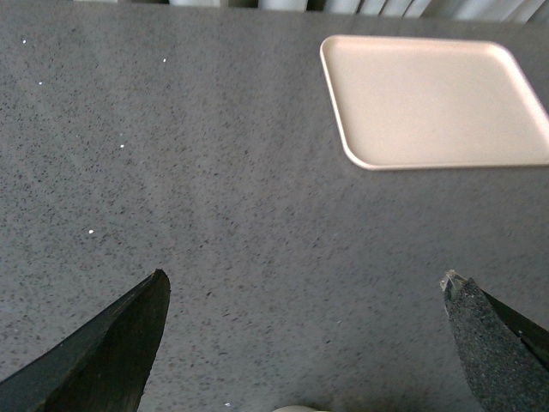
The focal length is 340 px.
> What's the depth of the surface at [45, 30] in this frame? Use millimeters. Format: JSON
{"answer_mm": 420}
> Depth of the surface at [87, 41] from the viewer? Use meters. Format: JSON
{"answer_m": 0.42}
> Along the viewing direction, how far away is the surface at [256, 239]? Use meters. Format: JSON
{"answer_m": 0.33}
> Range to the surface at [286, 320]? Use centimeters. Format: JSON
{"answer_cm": 31}
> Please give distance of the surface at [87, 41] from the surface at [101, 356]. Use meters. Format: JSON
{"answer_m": 0.47}
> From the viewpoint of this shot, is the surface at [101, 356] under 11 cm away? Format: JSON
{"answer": true}
